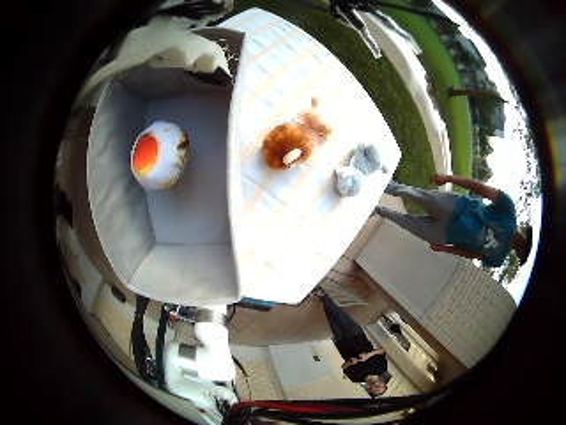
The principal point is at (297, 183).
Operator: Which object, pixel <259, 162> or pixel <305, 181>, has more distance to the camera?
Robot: pixel <305, 181>
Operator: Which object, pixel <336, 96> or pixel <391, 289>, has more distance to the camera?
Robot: pixel <391, 289>
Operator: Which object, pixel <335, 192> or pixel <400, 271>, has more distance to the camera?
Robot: pixel <400, 271>
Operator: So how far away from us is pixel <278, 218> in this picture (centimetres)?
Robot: 30.8
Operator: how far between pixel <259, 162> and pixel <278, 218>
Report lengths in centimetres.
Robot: 13.6
